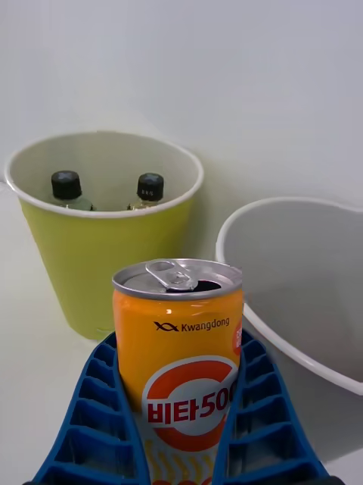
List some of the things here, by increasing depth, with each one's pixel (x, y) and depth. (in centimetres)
green bucket: [81, 252], 28.1 cm
white bucket: [300, 261], 32.5 cm
bottle with black cap: [66, 191], 32.6 cm
bottle with black cap: [150, 191], 33.7 cm

